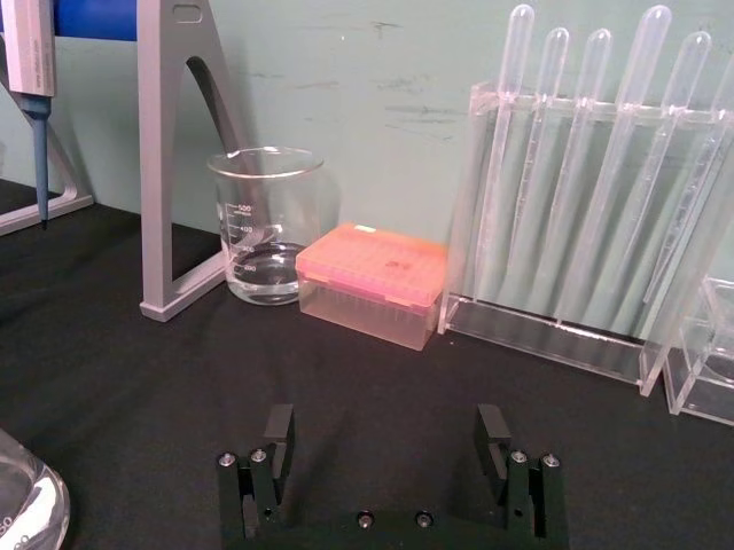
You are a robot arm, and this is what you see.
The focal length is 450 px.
[request] Work out which of the surface at (447, 348) and the surface at (243, 70) is closer to the camera. Use a full sentence.
[reply] Of the surface at (447, 348) and the surface at (243, 70), the camera is closer to the surface at (447, 348).
[request] The surface at (431, 48) is how far from the camera? Use a full sentence.
[reply] Relative to the camera, the surface at (431, 48) sits at a depth of 336 millimetres.
[request] Which is at less depth: the surface at (77, 252) or the surface at (497, 135)? Use a full sentence.
[reply] Of the surface at (77, 252) and the surface at (497, 135), the camera is closer to the surface at (497, 135).
[request] How far are the surface at (264, 398) and the surface at (77, 252) from each other? Use a full sentence.
[reply] Taking depth into account, the surface at (264, 398) and the surface at (77, 252) are 304 millimetres apart.
[request] Compute the depth of the surface at (449, 257) in camera coordinates. Use a full sentence.
[reply] From where the picture was taken, the surface at (449, 257) is about 346 millimetres away.
[request] is the camera less than 400 millimetres away from the surface at (264, 398)
[reply] Yes
